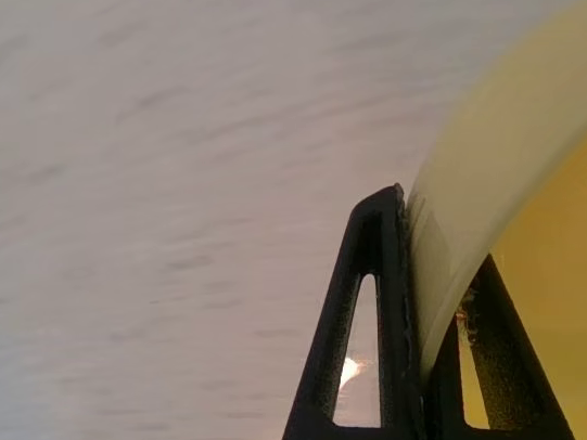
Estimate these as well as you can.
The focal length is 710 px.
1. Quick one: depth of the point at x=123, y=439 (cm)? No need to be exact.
Around 18 centimetres.
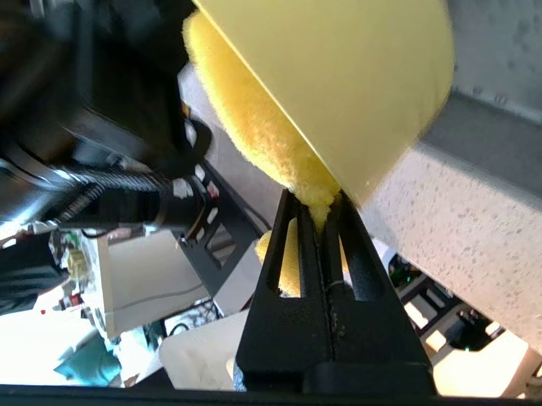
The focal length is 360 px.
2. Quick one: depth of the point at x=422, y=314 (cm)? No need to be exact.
Around 96 centimetres.
